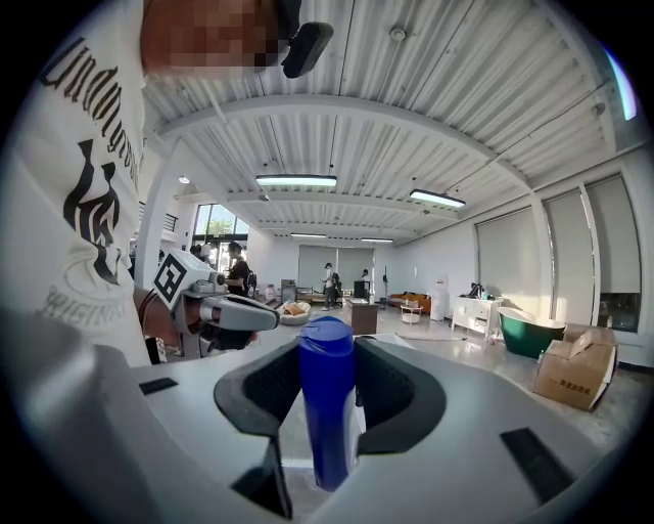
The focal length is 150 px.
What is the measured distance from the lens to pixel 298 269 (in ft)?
21.568

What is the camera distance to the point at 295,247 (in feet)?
21.636

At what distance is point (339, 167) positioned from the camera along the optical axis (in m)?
2.245

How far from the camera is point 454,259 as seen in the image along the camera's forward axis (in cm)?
374.3

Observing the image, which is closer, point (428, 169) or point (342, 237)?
point (428, 169)

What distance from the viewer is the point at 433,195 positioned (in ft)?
7.177

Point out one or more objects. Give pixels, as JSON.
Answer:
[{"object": "blue bottle", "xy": [328, 409]}]

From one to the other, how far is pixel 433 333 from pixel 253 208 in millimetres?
5442

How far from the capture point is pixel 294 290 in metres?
6.193

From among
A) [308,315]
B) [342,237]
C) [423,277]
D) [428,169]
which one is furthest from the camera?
[342,237]

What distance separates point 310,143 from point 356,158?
69.6 centimetres

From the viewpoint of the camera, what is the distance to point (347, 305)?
2.983 m

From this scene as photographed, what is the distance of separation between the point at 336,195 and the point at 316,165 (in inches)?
36.27

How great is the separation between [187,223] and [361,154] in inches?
377.45

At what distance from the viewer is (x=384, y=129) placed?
1.433m

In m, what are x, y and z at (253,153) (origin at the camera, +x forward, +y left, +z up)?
(1.850, 1.113, 1.600)

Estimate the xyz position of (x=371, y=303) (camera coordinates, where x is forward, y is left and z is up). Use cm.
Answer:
(277.4, -77.2, -76.6)

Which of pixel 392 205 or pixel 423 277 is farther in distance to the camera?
pixel 423 277
